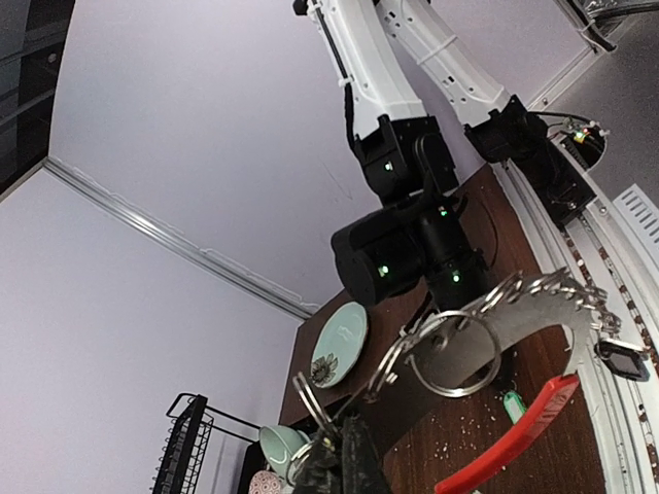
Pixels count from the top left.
Work out how far the red sleeve near (510, 451) is from the camera's viewpoint. 4.8 inches
Quick one: depth of point (342, 255)? 11.6 inches
How much distance separates the camera from point (278, 398)? 33.1 inches
Please tell me the depth of point (406, 455) as seen from the camera. 16.2 inches
Which is at less depth: point (318, 358) or point (189, 285)? point (318, 358)
Which is further off, point (400, 243) or point (526, 438)? point (400, 243)
Estimate how far the red sleeve near (510, 451) lies from point (400, 243) in the physical scene. 7.5 inches
